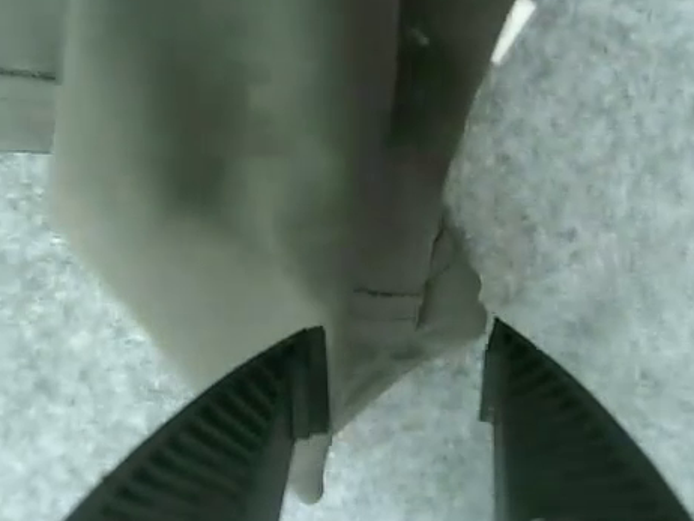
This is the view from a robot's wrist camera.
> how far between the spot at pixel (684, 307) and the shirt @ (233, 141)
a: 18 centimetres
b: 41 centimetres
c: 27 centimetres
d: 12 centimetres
d
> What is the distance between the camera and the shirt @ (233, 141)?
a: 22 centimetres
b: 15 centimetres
b
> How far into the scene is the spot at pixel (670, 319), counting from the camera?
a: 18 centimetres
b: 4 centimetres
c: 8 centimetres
a
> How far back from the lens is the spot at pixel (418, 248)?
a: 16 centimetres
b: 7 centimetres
a
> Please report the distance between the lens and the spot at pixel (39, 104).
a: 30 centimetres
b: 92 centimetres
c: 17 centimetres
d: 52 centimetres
c
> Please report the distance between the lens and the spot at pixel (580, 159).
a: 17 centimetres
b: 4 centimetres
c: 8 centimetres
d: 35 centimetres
a
